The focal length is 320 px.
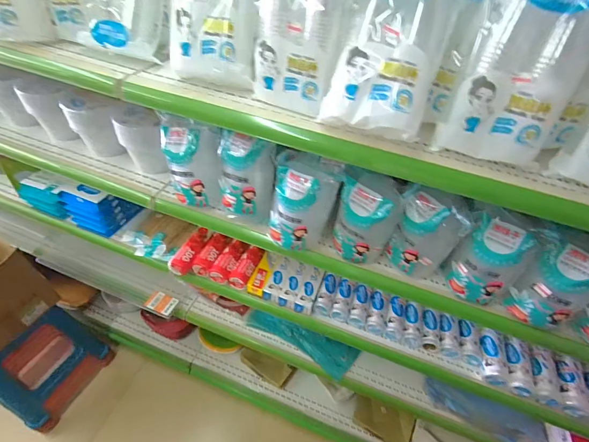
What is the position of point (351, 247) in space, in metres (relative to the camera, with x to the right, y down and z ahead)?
(0.119, 0.055, 0.672)

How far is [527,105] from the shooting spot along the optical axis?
426 mm

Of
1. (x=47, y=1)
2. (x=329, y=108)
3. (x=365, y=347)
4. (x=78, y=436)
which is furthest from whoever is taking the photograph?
(x=78, y=436)

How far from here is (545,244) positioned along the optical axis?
571mm

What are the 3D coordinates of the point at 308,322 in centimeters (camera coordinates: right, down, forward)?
(4.1, 30.4, 97.3)

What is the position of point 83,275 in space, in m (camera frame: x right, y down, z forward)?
(-0.962, 0.249, 1.477)

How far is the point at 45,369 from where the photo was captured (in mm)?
1393

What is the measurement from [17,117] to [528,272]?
1.432 m

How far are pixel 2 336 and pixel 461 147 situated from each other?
1395mm

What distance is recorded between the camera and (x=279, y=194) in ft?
2.024

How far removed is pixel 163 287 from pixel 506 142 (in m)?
1.286

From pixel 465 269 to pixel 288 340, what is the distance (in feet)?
2.470

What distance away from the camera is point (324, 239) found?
74.5 cm

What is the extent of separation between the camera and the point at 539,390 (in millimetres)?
841

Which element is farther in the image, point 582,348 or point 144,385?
point 144,385

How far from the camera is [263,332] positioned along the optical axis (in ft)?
4.005

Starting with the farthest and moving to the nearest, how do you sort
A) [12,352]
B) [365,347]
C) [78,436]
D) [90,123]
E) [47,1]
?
1. [78,436]
2. [12,352]
3. [365,347]
4. [90,123]
5. [47,1]

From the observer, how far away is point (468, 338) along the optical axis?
91.4cm

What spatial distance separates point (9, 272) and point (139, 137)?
632 mm

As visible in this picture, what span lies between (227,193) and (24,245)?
1.310 m

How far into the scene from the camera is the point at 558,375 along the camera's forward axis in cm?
88.3

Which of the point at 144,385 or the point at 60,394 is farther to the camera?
the point at 144,385

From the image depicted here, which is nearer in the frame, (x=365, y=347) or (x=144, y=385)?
(x=365, y=347)
